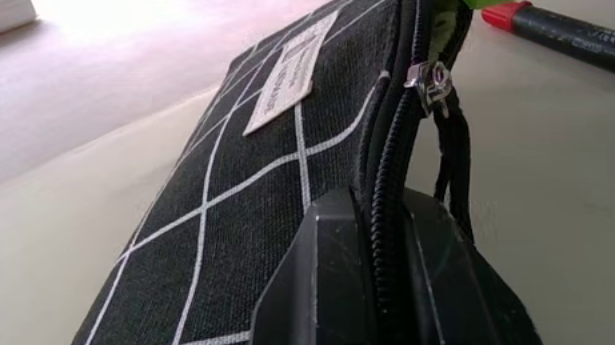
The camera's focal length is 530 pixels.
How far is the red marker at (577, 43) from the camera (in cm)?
25.1
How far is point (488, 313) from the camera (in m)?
0.06
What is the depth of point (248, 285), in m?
0.10
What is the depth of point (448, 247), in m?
0.07
